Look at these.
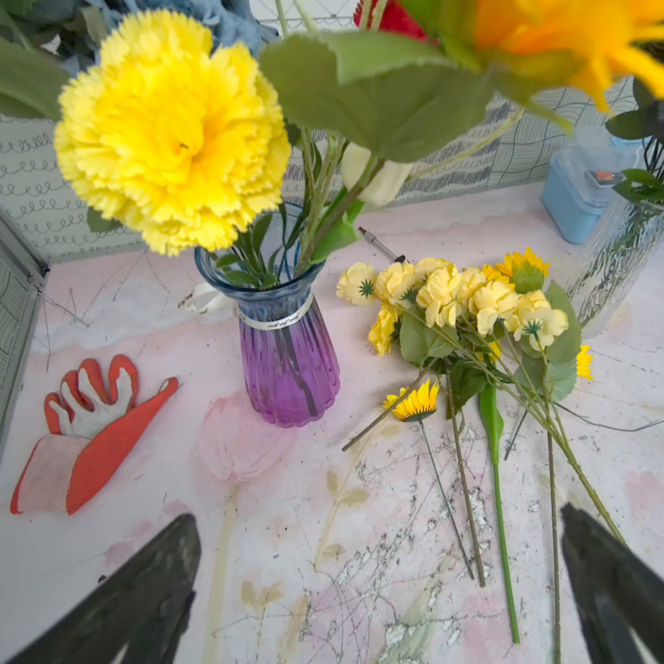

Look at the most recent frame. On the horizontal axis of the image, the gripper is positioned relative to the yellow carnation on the right.
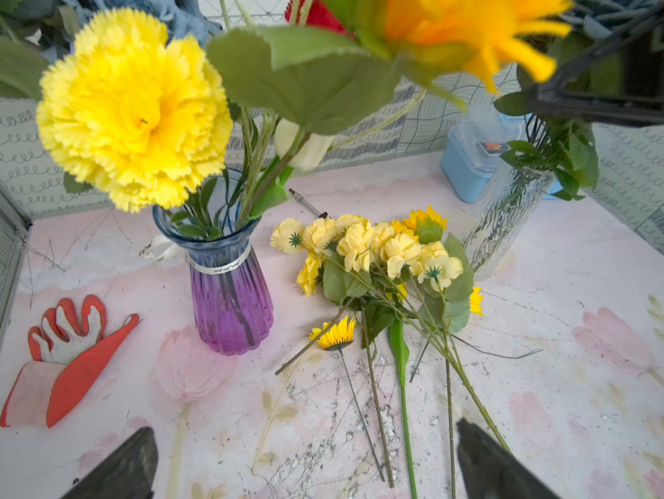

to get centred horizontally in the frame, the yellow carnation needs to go right.
